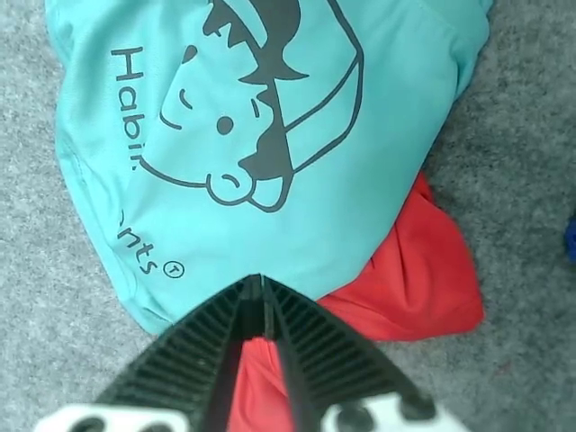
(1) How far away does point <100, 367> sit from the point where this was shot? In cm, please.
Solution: around 27.0 cm
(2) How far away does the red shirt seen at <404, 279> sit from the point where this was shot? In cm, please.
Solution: around 21.5 cm
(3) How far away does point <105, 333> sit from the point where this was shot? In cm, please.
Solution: around 26.7 cm
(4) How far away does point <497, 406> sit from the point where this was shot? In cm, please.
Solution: around 25.9 cm
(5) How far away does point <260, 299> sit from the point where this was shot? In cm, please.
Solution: around 12.0 cm
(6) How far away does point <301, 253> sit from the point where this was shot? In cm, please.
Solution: around 20.9 cm
